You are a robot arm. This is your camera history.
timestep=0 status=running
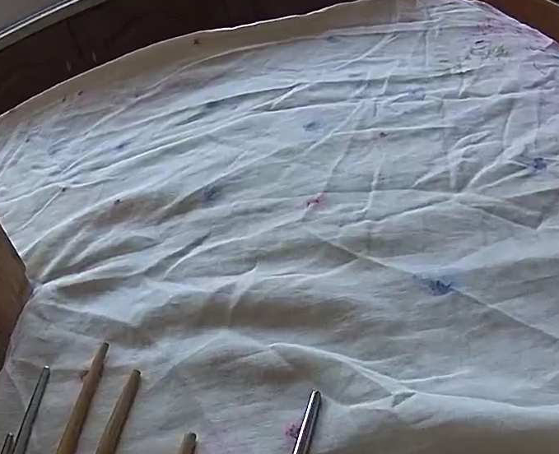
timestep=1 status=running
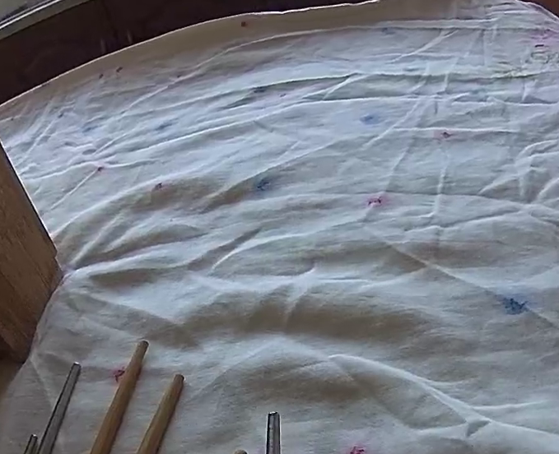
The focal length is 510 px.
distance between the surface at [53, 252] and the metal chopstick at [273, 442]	0.157m
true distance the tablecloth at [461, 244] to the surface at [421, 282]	0.026m
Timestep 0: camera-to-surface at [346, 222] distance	0.225m
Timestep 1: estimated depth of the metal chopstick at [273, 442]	0.140m
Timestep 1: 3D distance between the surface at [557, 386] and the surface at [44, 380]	0.190m
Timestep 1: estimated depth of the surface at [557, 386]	0.135m
